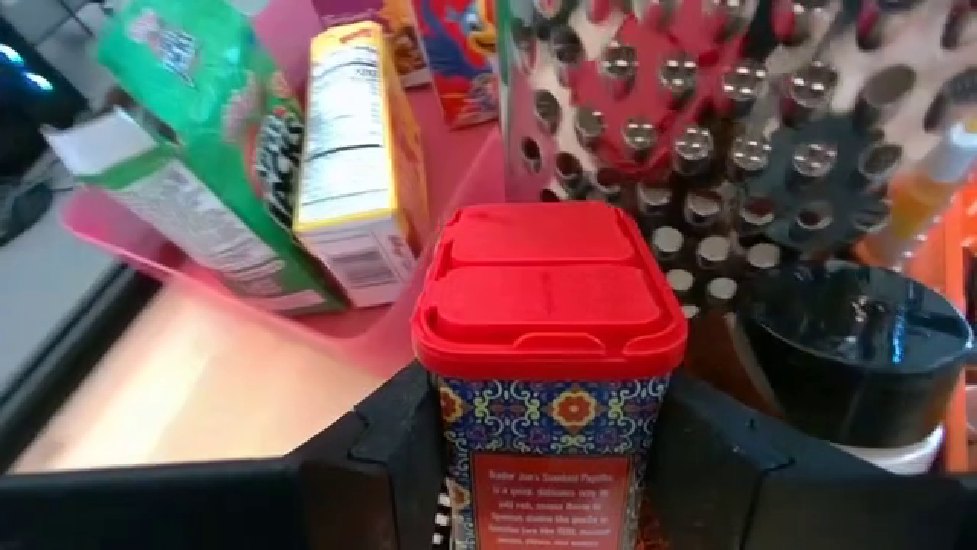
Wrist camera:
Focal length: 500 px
> which way to nudge the arm for the dark-capped purple bottle at (870,344), left or right
Right.
> What up/down adjustment of the end effector, in its own frame, centers it on the dark-capped purple bottle at (870,344)?
Up: 0.9 cm.
> How far is the small spice jar at (545,330) from where the fingertips are?
3.6 cm.
> What's the distance from my viewpoint to the dark-capped purple bottle at (870,344)?
9.9 cm.
